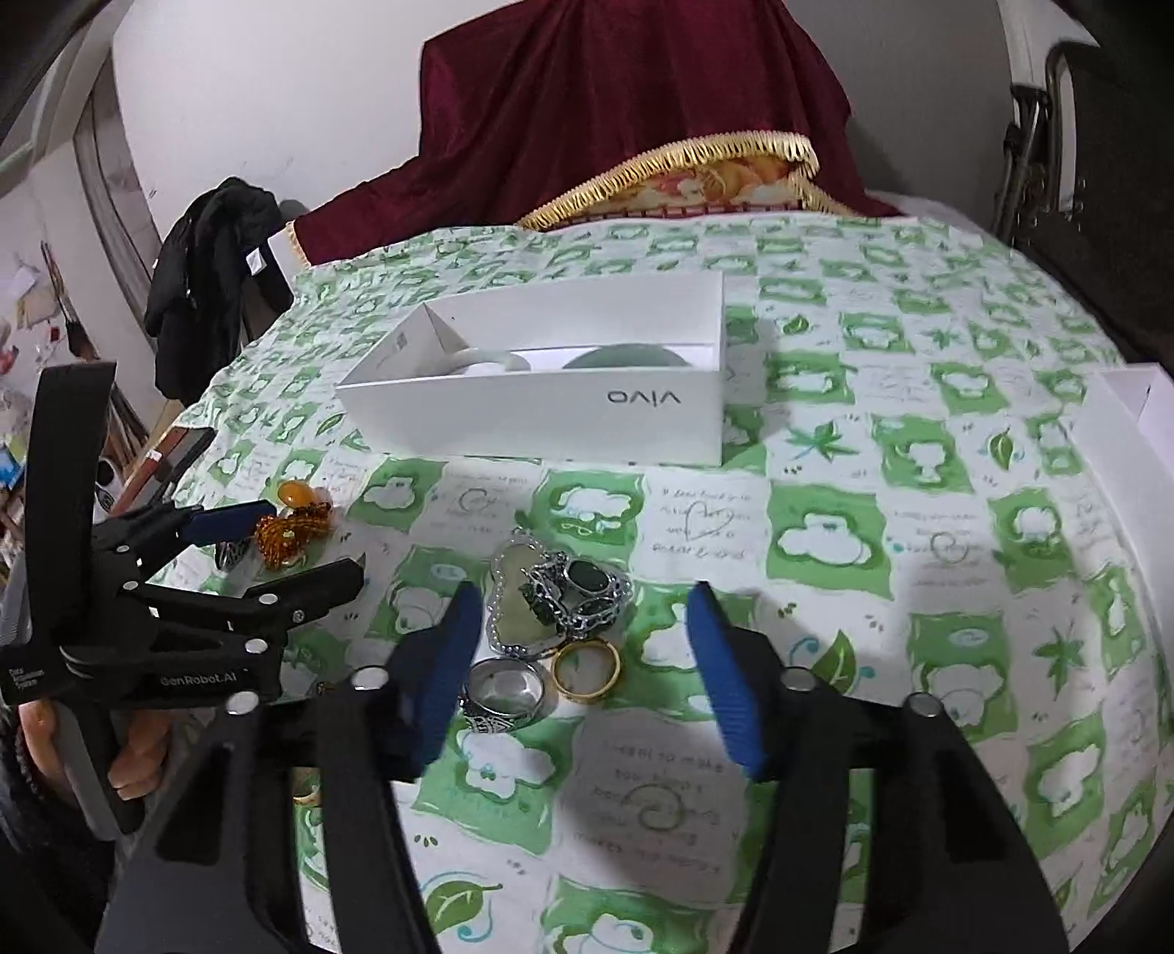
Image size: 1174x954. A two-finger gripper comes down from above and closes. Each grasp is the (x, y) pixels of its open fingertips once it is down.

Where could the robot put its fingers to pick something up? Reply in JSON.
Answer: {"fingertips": [[499, 688], [634, 517]]}

